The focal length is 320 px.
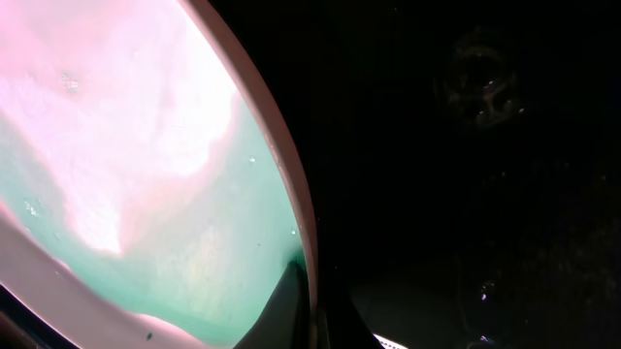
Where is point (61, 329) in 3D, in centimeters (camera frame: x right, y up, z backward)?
(-11.8, -7.5, -14.9)

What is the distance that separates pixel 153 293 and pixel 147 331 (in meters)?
0.028

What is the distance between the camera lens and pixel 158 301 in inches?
5.30

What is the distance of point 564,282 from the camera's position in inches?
2.82

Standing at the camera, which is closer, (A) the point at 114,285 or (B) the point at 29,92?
(B) the point at 29,92

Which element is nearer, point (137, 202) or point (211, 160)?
point (211, 160)

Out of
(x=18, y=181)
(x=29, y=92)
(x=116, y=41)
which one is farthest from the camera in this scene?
(x=18, y=181)

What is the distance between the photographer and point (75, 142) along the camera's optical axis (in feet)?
0.372

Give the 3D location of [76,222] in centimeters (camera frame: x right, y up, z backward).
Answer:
(-10.0, -2.1, -13.5)

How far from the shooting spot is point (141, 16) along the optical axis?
0.262 feet

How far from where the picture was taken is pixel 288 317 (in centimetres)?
6.2

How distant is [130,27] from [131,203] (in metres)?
0.063

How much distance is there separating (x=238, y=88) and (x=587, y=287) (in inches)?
3.64

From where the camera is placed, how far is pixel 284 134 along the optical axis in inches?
3.08

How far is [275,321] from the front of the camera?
0.061 m

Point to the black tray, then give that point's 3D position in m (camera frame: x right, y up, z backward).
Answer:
[467, 145], at (0.033, 0.006, -0.066)

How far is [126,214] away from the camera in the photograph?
0.396ft
